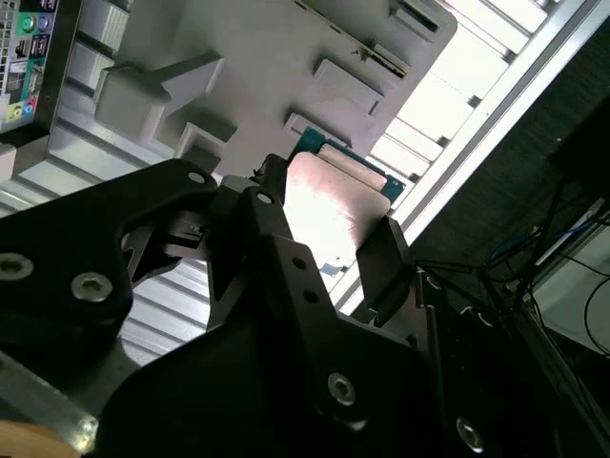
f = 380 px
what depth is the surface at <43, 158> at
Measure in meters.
0.34
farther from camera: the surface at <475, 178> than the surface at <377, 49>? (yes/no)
Yes
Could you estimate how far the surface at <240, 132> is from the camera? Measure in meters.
0.33
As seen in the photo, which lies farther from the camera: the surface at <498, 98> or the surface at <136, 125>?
surface at <498, 98>
